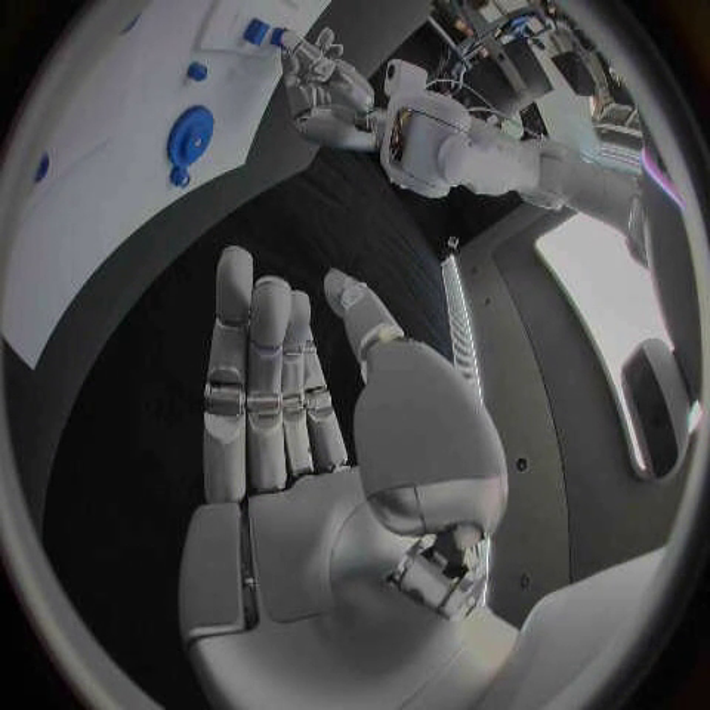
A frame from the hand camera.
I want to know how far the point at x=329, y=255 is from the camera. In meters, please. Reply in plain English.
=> The point at x=329, y=255 has a depth from the camera of 1.08 meters.
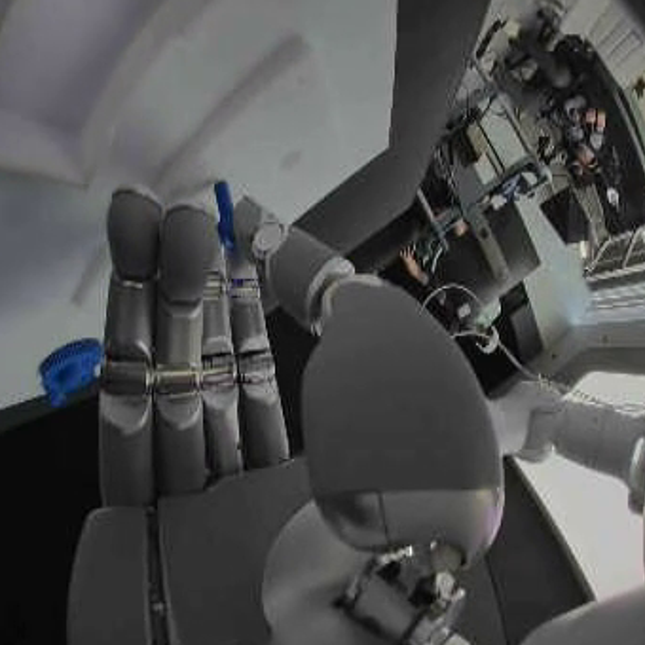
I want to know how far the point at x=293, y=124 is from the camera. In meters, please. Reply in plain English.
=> The point at x=293, y=124 has a depth from the camera of 0.13 meters.
